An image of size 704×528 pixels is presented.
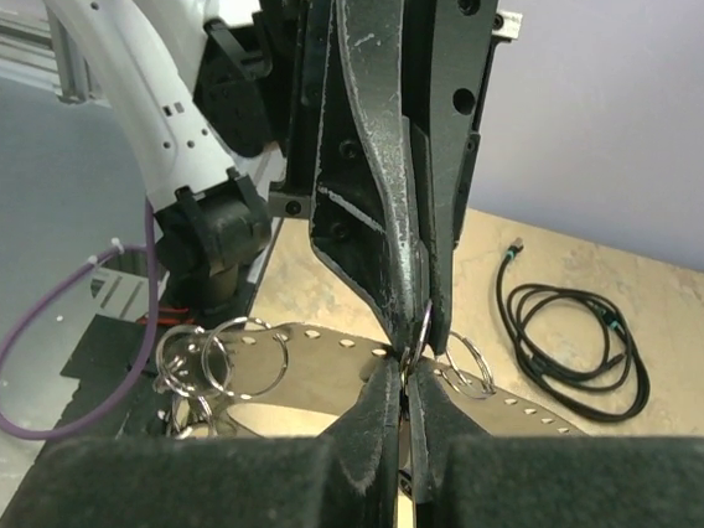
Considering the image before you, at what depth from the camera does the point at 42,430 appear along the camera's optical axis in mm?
453

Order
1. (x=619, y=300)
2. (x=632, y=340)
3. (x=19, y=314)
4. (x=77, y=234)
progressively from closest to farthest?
(x=19, y=314) < (x=77, y=234) < (x=632, y=340) < (x=619, y=300)

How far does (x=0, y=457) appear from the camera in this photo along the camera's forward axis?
0.435 m

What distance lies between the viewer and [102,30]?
0.418 m

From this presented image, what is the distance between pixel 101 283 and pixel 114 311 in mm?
38

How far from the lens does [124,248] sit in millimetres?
583

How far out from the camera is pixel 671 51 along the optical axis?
23.05 inches

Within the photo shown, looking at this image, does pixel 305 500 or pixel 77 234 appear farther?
pixel 77 234

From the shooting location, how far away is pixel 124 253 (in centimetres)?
58.0

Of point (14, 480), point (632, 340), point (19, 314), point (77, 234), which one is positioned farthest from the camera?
point (632, 340)

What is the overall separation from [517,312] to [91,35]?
0.505 metres

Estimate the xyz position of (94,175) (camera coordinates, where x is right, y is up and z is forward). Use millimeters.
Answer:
(-292, 102, 650)

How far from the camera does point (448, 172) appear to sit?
16.1cm

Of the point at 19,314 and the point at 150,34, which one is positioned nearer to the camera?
the point at 150,34

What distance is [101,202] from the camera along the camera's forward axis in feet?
2.048

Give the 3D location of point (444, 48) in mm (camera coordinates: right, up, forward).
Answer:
(30, 69, 169)

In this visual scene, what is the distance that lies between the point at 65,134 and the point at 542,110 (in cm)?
59.0

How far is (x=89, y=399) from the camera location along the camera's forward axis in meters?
0.474

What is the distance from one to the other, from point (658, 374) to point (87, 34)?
0.676 meters

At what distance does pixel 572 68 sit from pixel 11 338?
2.120 feet

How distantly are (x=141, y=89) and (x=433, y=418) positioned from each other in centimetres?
41.1

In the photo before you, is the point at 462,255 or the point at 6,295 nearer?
the point at 6,295

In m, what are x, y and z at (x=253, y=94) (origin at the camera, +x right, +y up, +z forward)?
(-0.051, 0.090, 0.291)
